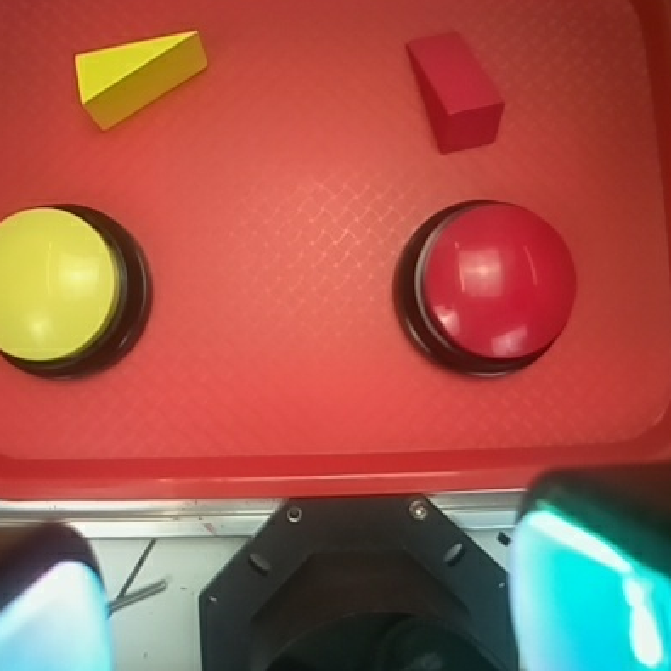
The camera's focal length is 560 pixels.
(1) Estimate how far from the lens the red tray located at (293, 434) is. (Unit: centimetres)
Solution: 28.1cm
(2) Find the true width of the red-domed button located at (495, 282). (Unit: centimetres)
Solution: 7.6cm
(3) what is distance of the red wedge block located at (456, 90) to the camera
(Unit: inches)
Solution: 10.6in
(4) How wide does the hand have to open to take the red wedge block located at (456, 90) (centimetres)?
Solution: 3.3cm
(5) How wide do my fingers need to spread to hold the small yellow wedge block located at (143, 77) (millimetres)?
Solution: 30mm
